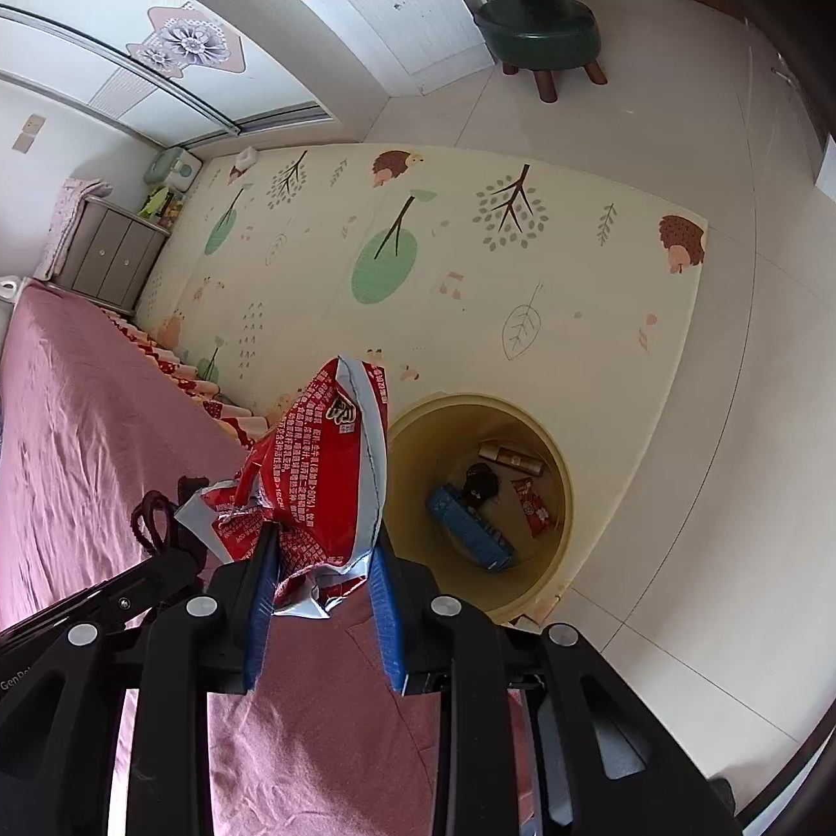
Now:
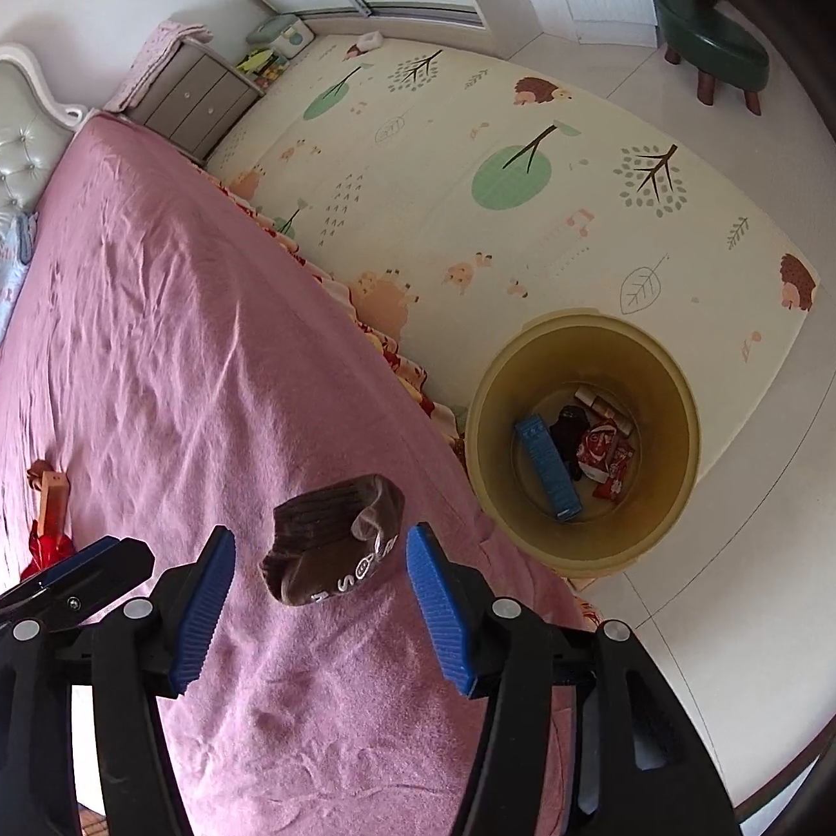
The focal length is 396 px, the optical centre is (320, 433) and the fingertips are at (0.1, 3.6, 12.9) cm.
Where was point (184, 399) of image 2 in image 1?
[124, 563]
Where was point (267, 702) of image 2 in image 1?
[215, 763]
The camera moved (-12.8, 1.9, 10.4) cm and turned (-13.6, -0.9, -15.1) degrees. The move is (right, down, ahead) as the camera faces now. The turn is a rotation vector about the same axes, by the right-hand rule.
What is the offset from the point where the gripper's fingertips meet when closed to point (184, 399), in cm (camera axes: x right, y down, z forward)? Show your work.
Same point in image 1: (124, 563)
Lens distortion: too large to triangulate
Depth ≈ 33.0 cm
Right of the camera ≈ -11.8 cm
Down from the camera ≈ -2.9 cm
Offset = (right, down, depth) - fingertips = (-11.8, -2.9, 33.0) - (0.1, 3.6, 12.9) = (-11.9, -6.5, 20.1) cm
Between the fingers? no
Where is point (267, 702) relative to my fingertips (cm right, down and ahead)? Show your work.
Same point in image 1: (215, 763)
Lens distortion: too large to triangulate
Depth ≈ 22.8 cm
Right of the camera ≈ -3.6 cm
Down from the camera ≈ 18.7 cm
Offset = (right, down, depth) - fingertips = (-3.6, 18.7, 22.8) - (0.1, 3.6, 12.9) = (-3.7, 15.1, 9.9) cm
Between the fingers? no
